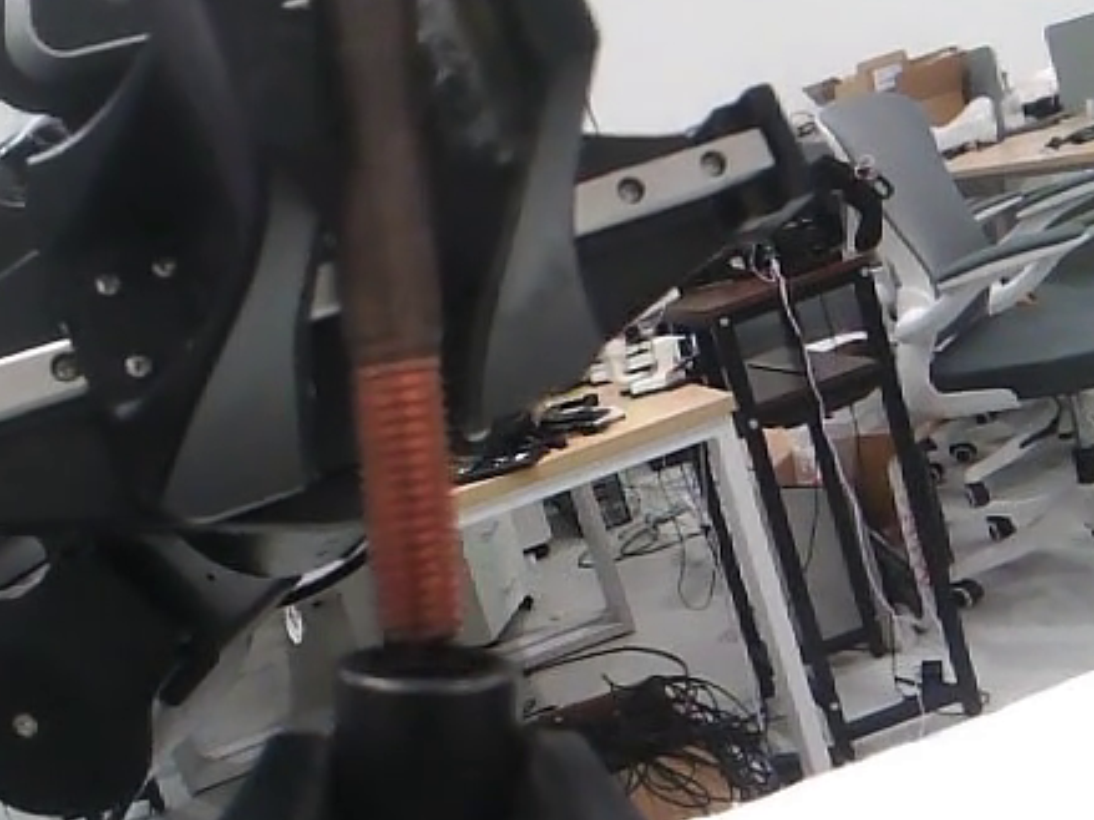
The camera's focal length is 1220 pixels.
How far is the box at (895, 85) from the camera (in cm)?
416.4
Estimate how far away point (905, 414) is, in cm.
219.4
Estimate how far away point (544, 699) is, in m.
2.833
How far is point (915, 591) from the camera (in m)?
2.468
